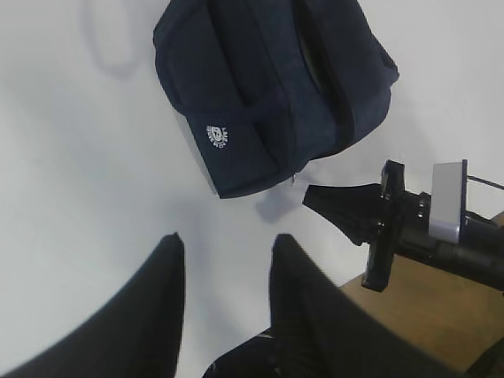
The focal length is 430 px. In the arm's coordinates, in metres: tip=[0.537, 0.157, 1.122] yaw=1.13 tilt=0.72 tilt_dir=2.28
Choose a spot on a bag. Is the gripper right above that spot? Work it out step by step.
Bag: at (286, 76)
Going straight down, the gripper lands at: (103, 271)
Gap right in the image ~ 0.097 m
Gap up in the image ~ 0.137 m
Image right, in the arm's axes = (cos(yaw), sin(yaw)) = (cos(1.13), sin(1.13)) = (0.427, 0.904)
Image up, in the arm's axes = (-sin(yaw), cos(yaw)) = (-0.904, 0.427)
Move = gap right * image right + gap up * image up = 0.097 * (0.427, 0.904) + 0.137 * (-0.904, 0.427) = (-0.082, 0.146) m
Goal = tip + move = (0.537, 0.157) + (-0.082, 0.146) = (0.455, 0.303) m
Distance to move = sqrt((-0.082)**2 + 0.146**2) = 0.167 m
Lined up (within 0.02 m)? 0.167 >= 0.02, so no
